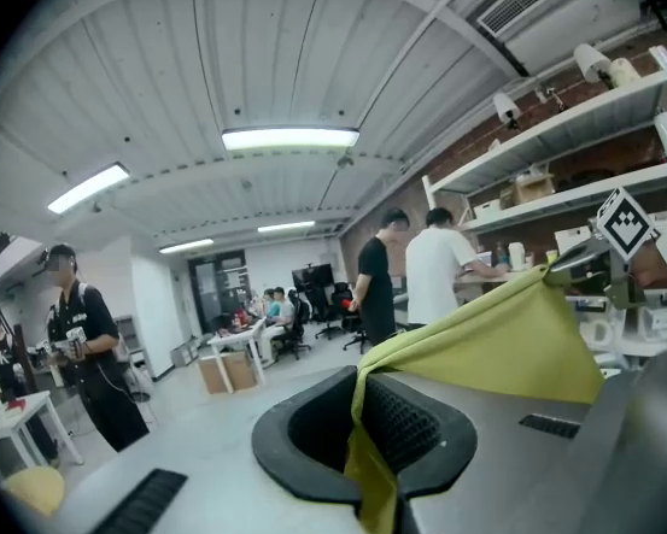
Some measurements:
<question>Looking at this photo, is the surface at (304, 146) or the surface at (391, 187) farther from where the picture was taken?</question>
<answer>Of the surface at (304, 146) and the surface at (391, 187), the one sitting further away is the surface at (391, 187).</answer>
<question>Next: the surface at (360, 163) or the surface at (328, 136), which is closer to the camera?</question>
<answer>Comparing the surface at (360, 163) and the surface at (328, 136), the smaller distance from the camera belongs to the surface at (328, 136).</answer>
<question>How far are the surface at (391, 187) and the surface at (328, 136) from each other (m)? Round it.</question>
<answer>The distance from the surface at (391, 187) to the surface at (328, 136) is 1.6 metres.</answer>
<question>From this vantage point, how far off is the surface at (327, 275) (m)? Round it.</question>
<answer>Along the camera's viewing axis, the surface at (327, 275) is 4.7 metres out.</answer>
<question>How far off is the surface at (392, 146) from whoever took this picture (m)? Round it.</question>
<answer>Looking through the camera, the surface at (392, 146) is about 2.2 metres away.</answer>
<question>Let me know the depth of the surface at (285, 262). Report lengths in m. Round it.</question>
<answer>Measured from the camera, the surface at (285, 262) is 4.7 metres away.</answer>
